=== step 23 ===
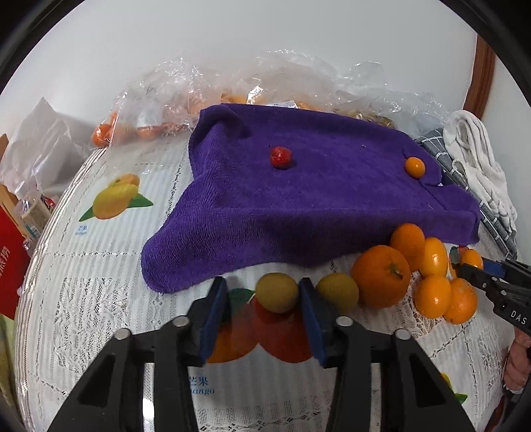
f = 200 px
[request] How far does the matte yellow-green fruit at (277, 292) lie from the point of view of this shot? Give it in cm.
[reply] 10.6
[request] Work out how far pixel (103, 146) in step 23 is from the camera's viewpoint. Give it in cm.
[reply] 23.3
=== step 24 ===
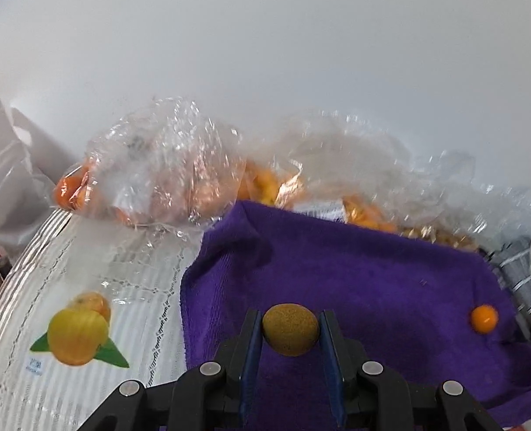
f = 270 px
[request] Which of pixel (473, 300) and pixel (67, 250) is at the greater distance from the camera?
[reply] pixel (473, 300)
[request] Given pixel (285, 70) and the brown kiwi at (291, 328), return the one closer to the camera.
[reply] brown kiwi at (291, 328)
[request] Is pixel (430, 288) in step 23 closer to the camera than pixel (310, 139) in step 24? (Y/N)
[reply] Y
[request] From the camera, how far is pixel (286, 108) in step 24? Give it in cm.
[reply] 32.0
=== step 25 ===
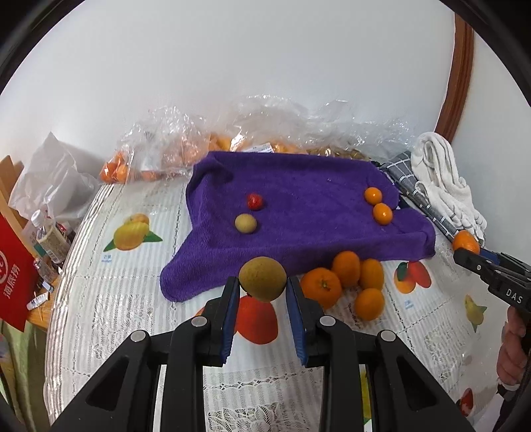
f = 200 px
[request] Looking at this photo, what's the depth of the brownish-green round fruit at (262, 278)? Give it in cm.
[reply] 11.1
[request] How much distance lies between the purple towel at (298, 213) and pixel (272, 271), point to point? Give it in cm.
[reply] 18.5
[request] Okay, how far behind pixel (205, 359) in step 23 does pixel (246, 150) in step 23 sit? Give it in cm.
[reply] 15.4
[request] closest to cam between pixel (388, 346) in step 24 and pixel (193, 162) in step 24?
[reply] pixel (388, 346) in step 24
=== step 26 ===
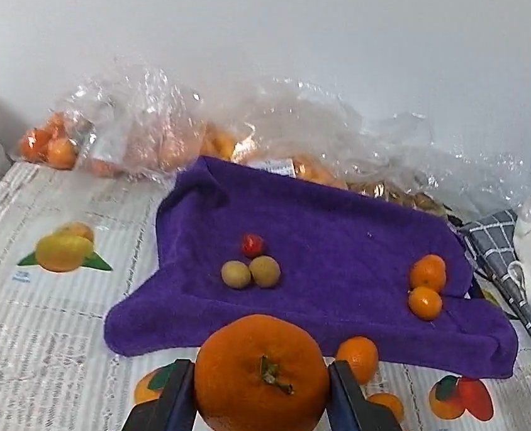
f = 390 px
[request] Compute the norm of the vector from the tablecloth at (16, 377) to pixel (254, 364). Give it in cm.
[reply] 21.6
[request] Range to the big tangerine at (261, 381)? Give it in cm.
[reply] 9.6
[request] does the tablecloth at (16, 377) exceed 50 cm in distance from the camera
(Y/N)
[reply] N
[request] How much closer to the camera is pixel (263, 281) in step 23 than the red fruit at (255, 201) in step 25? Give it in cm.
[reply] 15.5
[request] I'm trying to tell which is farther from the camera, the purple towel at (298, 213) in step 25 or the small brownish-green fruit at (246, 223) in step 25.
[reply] purple towel
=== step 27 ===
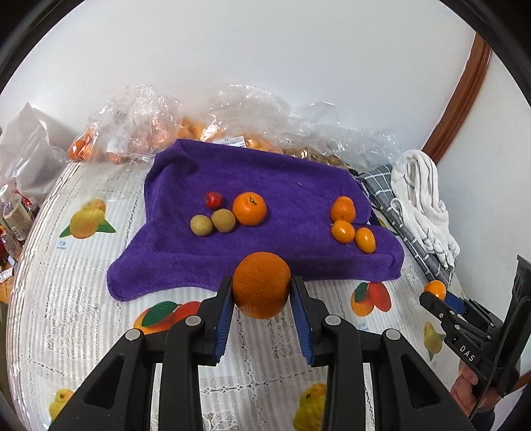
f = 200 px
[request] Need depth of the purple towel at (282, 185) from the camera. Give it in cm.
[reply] 33.3
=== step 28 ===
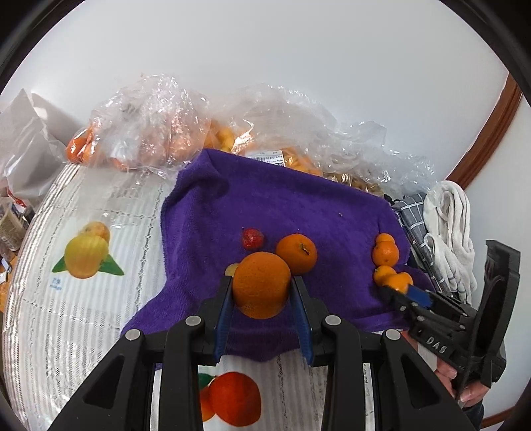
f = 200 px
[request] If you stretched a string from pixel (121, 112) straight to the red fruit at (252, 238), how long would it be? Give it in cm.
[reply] 23.1
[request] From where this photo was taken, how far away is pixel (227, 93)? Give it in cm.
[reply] 26.8
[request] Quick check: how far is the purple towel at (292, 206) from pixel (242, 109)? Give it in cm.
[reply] 15.7
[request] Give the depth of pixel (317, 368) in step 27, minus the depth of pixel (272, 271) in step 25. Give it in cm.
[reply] 5.5
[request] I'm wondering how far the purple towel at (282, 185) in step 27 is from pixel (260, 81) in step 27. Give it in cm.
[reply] 22.7
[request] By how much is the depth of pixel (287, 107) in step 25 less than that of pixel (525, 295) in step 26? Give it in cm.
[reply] 6.5
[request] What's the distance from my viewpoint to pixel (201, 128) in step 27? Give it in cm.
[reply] 30.3
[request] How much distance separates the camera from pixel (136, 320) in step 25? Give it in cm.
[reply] 16.1
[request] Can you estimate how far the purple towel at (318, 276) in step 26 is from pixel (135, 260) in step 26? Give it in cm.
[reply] 17.5
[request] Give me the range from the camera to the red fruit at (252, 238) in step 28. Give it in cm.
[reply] 19.7
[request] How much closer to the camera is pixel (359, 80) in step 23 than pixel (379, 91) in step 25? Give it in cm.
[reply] 10.8
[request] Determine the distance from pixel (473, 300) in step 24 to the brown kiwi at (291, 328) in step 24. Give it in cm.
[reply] 28.7
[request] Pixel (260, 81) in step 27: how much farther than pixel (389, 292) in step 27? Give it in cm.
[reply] 7.0
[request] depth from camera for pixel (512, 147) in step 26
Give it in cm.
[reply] 57.3
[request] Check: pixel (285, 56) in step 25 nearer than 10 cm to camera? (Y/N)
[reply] N
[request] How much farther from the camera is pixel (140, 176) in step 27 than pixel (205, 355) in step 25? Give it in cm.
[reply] 19.5
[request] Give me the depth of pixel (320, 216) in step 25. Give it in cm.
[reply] 28.5
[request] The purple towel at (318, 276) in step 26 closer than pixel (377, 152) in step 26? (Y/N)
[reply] Y
